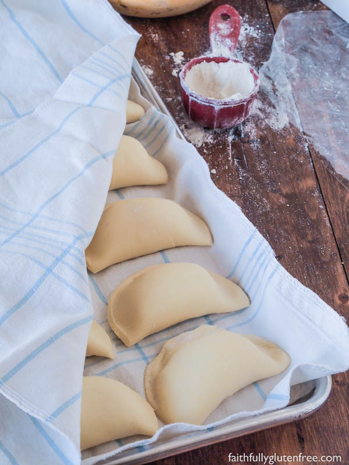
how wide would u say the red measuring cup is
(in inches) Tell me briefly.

The physical width of the red measuring cup comes out to 2.9 inches.

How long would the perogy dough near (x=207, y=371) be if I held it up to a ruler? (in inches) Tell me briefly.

The maximum extent of the perogy dough near (x=207, y=371) is roughly 3.8 inches.

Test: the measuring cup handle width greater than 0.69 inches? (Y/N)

Y

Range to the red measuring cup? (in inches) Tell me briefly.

The range from the camera to the red measuring cup is 27.4 inches.

